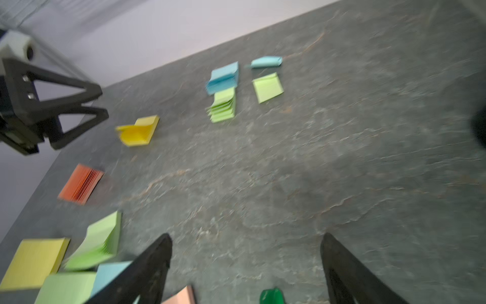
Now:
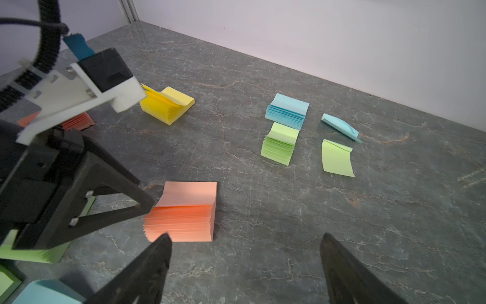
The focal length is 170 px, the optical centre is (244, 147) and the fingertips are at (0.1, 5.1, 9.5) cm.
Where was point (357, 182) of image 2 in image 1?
[287, 94]
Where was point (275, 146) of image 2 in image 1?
[220, 110]
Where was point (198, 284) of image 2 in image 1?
[196, 219]
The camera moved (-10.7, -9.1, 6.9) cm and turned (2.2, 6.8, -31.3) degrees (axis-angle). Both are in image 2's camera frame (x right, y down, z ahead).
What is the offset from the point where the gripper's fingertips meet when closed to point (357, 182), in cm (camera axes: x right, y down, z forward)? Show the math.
Match in image 1: (287, 94)
Lens distortion: small
With the camera's turn undone = (287, 94) rotated by (-2.2, -6.8, 31.3) degrees = (285, 126)
Disparity in x = 285 − 357 = -72 px
Pixels from centre = 285 − 244 = 41 px
Depth = (focal length × move right − pixels from centre × move ahead) ÷ disparity = (170 × (-10.7) − 41 × 6.9) ÷ (-72) = (-1819 − 282.9) ÷ (-72) = -2101.9 ÷ (-72) = 29.2 cm
Right of the camera ≈ 19.5 cm
Down from the camera ≈ 5.5 cm
From the fingertips = (right, down, depth) − fingertips = (19.5, 5.5, 29.2) − (0.1, 5.1, 9.5) = (19.4, 0.4, 19.7) cm
Between the fingers? no
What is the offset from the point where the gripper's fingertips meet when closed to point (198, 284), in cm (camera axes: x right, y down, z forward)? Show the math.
Match in image 1: (196, 219)
Lens distortion: small
With the camera's turn undone = (196, 219) rotated by (-2.2, -6.8, 31.3) degrees = (138, 187)
Disparity in y = 187 − 284 = -97 px
Pixels from centre = 187 − 147 = 40 px
Depth = (focal length × move down − pixels from centre × move ahead) ÷ disparity = (170 × (-9.1) − 40 × 6.9) ÷ (-97) = (-1547 − 276) ÷ (-97) = -1823 ÷ (-97) = 18.8 cm
Right of the camera ≈ -5.1 cm
Down from the camera ≈ 14.1 cm
From the fingertips = (right, down, depth) − fingertips = (-5.1, 14.1, 18.8) − (0.1, 5.1, 9.5) = (-5.2, 9.0, 9.3) cm
Between the fingers? no
